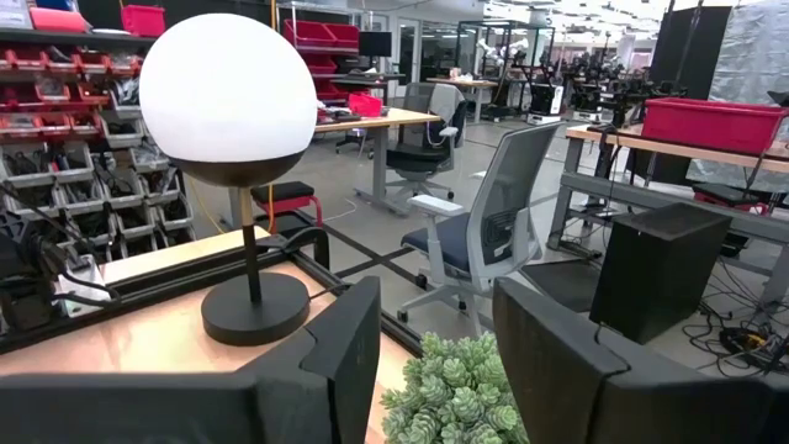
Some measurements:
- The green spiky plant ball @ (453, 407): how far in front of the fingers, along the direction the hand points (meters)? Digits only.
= 0.133
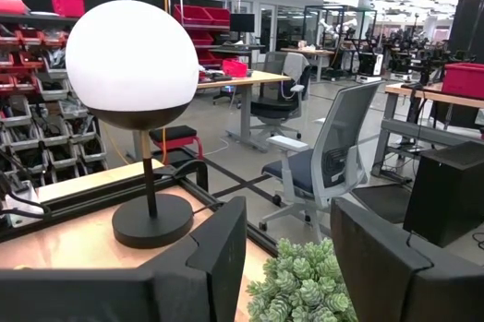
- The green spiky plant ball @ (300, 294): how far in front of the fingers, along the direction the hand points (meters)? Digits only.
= 0.133
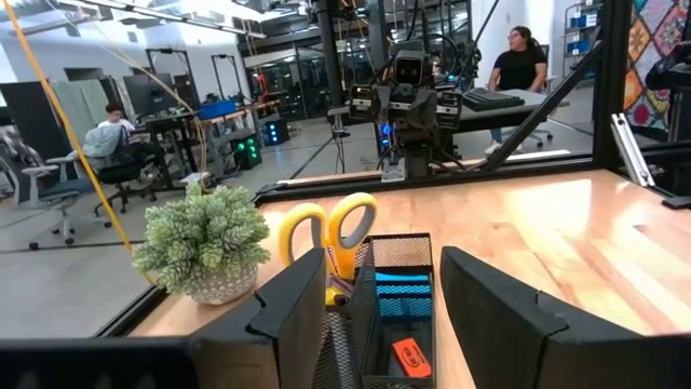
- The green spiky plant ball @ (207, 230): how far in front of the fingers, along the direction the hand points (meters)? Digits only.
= 0.260
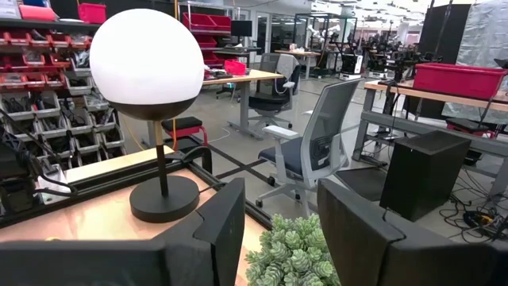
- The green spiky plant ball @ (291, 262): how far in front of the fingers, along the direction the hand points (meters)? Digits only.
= 0.134
